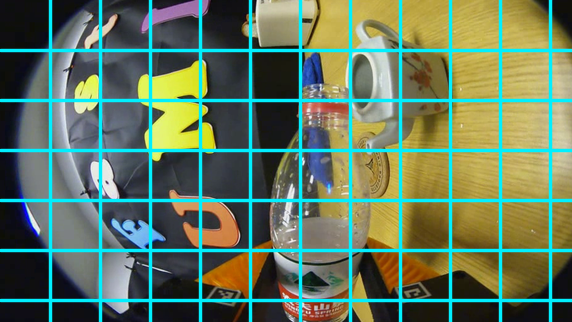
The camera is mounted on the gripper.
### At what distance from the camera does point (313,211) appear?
8.7 cm

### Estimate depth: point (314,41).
43.4 cm

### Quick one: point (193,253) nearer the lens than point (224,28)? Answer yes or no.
No

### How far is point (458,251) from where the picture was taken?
8.9 cm

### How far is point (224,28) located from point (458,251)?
79.2 cm

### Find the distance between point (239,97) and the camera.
57.6 cm

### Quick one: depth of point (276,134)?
60.8 cm

